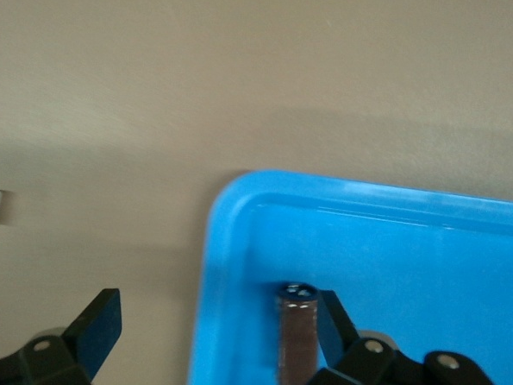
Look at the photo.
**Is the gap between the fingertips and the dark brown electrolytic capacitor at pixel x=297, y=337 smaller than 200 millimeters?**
Yes.

